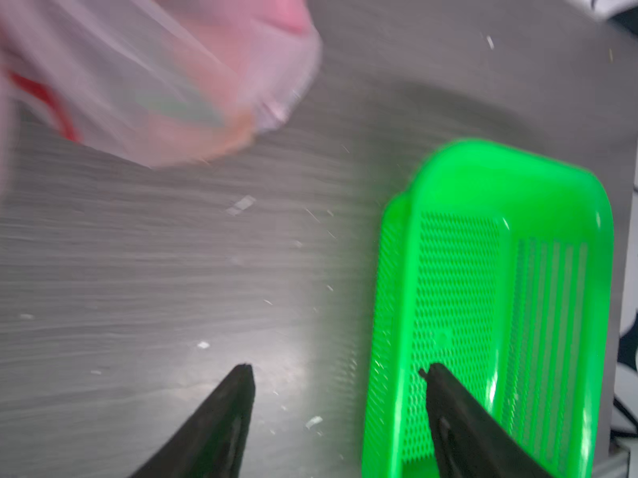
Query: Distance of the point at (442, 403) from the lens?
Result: About 7.9 cm from the camera.
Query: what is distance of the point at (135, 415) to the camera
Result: I'd say 22.5 cm.
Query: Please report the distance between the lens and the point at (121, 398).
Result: I'd estimate 22.1 cm.
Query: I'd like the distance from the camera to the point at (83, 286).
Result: Estimated at 20.7 cm.
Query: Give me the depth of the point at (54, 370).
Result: 20.6 cm.
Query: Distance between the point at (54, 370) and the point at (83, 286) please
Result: Around 5.8 cm, point to point.
